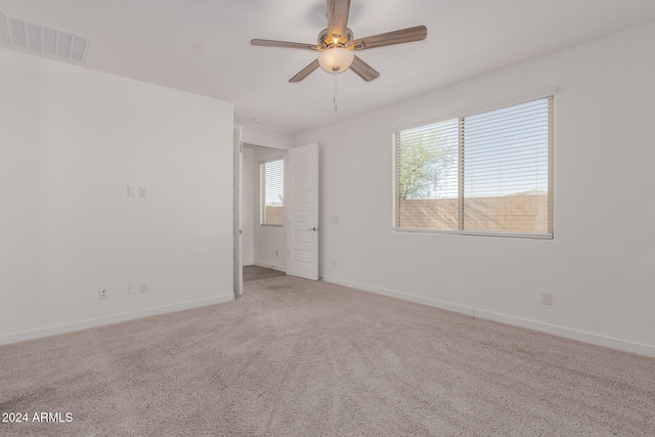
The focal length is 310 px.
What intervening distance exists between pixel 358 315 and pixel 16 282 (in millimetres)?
3211

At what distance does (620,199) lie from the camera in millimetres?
2562

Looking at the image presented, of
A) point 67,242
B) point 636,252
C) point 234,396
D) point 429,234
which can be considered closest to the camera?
point 234,396

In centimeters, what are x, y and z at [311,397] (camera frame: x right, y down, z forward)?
(-10, 109, 189)

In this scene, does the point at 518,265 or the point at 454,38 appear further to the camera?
the point at 518,265

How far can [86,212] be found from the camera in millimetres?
3068

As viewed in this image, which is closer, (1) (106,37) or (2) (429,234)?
(1) (106,37)

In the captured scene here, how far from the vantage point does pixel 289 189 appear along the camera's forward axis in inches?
228

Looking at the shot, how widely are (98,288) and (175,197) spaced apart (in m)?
1.21

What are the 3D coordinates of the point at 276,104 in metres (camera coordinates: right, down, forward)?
(-0.68, -1.53, 4.16)

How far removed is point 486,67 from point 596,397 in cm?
290

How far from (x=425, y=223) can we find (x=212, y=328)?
2747 mm

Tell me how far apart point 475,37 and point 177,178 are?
11.0 ft

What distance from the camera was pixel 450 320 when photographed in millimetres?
3277

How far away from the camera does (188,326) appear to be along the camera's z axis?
3.11m

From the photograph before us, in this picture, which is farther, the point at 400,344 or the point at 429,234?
the point at 429,234

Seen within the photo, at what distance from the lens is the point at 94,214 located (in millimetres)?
3113

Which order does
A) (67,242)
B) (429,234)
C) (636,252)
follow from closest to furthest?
(636,252)
(67,242)
(429,234)

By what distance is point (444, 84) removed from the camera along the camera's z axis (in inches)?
140

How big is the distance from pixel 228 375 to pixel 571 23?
145 inches

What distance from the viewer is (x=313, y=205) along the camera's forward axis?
17.2 ft

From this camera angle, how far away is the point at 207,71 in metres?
3.15

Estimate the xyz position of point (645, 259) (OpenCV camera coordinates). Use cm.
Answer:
(252, 32, 246)
